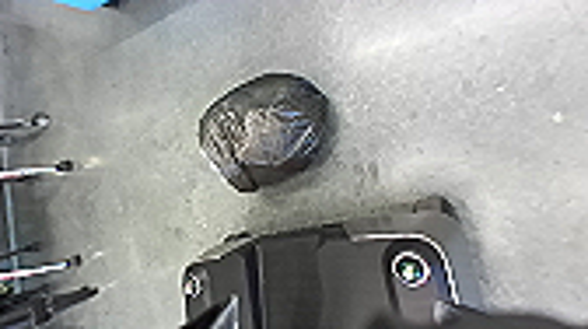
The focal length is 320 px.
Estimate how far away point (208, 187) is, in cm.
114.5
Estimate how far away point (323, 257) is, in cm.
60.7
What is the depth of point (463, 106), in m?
0.714
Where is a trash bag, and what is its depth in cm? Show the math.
Pixel: (264, 124)
Edge pixels: (214, 162), (322, 97)
Size in the image = sqrt((322 - 214)**2 + (162 - 97)**2) = 126 px
Physical size ~ 31.4 cm
Depth = focal length * physical size / size in the image = 320 * 31.4 / 126 = 79.7 cm
